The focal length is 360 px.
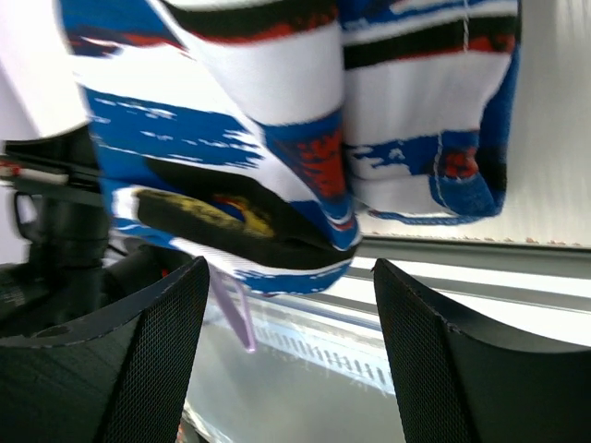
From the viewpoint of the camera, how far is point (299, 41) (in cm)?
9.3

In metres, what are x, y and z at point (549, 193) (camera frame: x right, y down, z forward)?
(0.106, -0.012, 0.149)

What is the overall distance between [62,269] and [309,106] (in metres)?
0.271

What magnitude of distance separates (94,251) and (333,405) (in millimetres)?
273

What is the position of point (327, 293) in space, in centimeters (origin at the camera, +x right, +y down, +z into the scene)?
(2.4, 5.7, 28.5)

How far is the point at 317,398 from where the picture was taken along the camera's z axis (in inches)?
15.19

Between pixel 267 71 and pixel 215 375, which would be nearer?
pixel 267 71

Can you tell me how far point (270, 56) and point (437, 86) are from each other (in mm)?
49

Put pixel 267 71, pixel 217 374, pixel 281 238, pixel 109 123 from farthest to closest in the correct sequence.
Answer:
pixel 217 374 → pixel 109 123 → pixel 281 238 → pixel 267 71

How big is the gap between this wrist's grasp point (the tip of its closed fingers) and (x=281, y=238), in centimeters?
2.1

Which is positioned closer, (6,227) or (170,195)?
(170,195)

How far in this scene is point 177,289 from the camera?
0.112 metres

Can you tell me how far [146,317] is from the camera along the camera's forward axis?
9.0 cm

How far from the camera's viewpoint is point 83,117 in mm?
449

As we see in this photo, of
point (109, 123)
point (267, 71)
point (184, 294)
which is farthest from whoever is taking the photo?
point (109, 123)

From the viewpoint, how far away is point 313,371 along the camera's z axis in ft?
1.195

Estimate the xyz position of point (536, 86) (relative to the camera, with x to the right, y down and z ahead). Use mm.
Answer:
(91, -51, 136)

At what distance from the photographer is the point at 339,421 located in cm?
37.8

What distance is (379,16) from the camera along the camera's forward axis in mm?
98

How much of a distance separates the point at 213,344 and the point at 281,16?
0.503 metres

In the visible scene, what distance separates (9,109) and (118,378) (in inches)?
29.98

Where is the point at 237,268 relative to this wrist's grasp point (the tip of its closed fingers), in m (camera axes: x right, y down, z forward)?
(-0.026, 0.005, 0.026)

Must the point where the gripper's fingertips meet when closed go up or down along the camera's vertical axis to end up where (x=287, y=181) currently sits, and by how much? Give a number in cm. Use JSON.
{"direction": "up", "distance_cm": 3.5}

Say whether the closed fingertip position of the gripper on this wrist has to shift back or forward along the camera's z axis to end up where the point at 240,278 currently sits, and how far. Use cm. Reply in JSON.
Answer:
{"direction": "forward", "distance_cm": 3.0}

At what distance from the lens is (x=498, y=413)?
62 mm

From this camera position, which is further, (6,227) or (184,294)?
(6,227)

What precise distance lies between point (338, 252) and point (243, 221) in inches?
1.88
